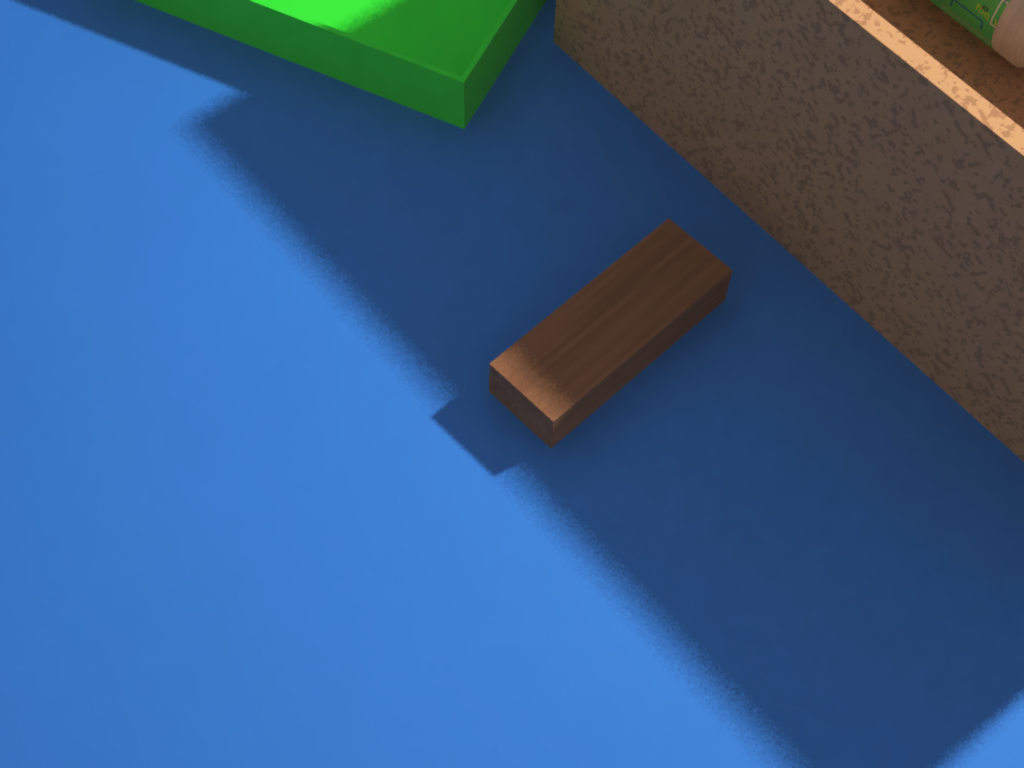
please estimate depth for the block @ (608, 332)
In mm, please. Answer: Approx. 531 millimeters.
Report the depth value at the spot at pixel (497, 0). In mm, please. Answer: Approx. 628 millimeters.
Find the depth of the spot at pixel (878, 66). In mm, please. Answer: Approx. 472 millimeters.
If you stretched a string from the block @ (608, 332) straight to the spot at pixel (588, 306), how long would it be, in mm? Answer: Approx. 12 millimeters.
The spot at pixel (367, 468) — depth, in mm? Answer: Approx. 524 millimeters.
Depth of the spot at pixel (428, 617) from the viewer, in mm? Answer: Approx. 498 millimeters.
